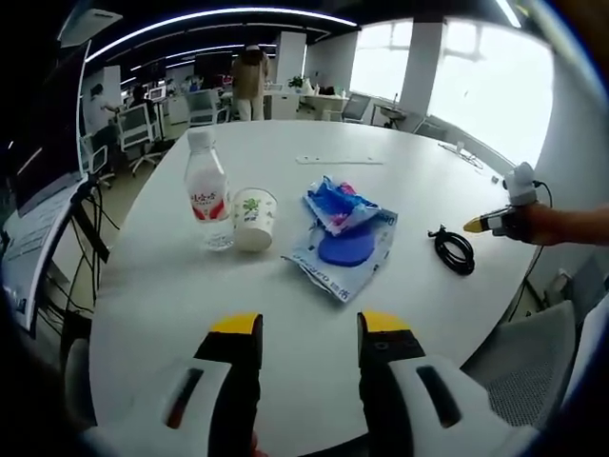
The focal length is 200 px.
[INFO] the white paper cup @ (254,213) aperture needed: 5.8 cm
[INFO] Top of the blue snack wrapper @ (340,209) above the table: 5.9 cm
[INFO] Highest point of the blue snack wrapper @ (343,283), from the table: 2.2 cm
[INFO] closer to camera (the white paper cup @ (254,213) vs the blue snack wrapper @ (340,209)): the white paper cup
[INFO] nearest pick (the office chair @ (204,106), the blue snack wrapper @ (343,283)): the blue snack wrapper
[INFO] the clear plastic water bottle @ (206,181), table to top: 17.0 cm
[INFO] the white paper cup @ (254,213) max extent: 9.4 cm
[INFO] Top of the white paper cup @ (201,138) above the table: 17.4 cm
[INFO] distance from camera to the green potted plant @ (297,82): 285.4 cm
